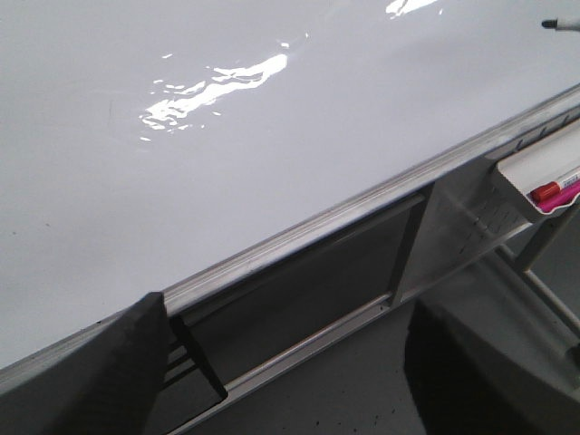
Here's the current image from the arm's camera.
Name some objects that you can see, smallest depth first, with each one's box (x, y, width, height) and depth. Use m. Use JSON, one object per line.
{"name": "red marker", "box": [530, 167, 50, 36], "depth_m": 0.532}
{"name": "dark metal rod", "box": [386, 185, 47, 122], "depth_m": 0.553}
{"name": "white tray", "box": [492, 121, 88, 102], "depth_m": 0.560}
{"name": "dark metal rod", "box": [515, 204, 65, 67], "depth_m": 0.985}

